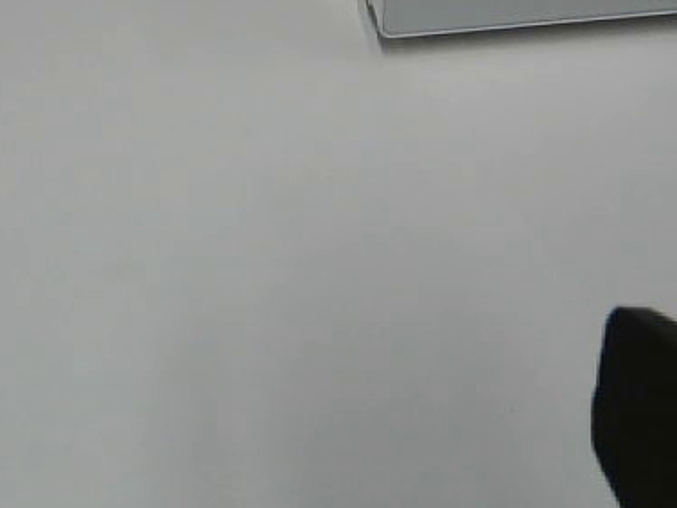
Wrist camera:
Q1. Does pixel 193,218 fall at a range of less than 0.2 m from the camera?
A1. no

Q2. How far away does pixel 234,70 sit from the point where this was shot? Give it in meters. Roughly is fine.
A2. 0.52 m

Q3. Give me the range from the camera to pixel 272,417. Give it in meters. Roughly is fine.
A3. 0.39 m

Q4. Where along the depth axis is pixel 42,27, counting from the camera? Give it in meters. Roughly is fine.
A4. 0.54 m

